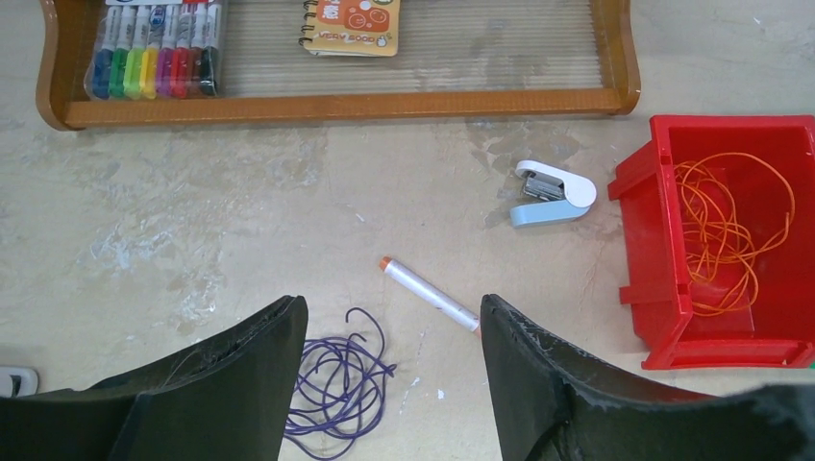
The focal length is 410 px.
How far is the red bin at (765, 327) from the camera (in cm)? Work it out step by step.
Real size ≈ 18.2 cm
Edges: (711, 116), (711, 366)
Apparent size = 366 - 116 = 250 px
Depth = focal length × real size / apparent size = 410 × 18.2 / 250 = 29.8 cm
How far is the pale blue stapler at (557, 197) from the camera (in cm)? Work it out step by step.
Real size ≈ 5.3 cm
Edges: (525, 194), (593, 202)
Apparent size = √((593 - 525)² + (202 - 194)²) = 68 px
Depth = focal length × real size / apparent size = 410 × 5.3 / 68 = 32.0 cm
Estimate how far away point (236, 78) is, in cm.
36.6
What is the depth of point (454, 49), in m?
0.39
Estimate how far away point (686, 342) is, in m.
0.29
